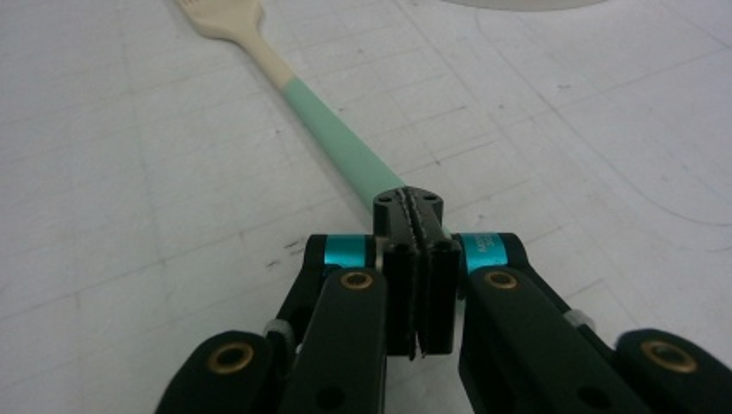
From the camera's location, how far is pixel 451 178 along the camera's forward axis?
0.425 feet

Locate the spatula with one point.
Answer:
(334, 142)

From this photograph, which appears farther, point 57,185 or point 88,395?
point 57,185

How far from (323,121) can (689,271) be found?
12.7 centimetres

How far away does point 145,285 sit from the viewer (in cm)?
10.8

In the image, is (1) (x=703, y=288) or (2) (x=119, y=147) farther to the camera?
(2) (x=119, y=147)

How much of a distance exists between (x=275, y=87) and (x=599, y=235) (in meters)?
0.13

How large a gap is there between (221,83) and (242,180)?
0.167 feet

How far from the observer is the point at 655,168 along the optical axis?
5.25 inches

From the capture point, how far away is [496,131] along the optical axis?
141 millimetres

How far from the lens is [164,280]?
10.9cm

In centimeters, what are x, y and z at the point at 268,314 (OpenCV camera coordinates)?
(-2.7, 3.0, 10.4)

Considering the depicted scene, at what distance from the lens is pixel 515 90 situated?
153 mm

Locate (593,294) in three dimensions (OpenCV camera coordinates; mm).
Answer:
(66, 26, 109)

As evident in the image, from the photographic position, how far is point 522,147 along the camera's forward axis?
0.451 feet

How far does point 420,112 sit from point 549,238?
0.07 meters

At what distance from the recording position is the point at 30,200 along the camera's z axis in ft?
0.40
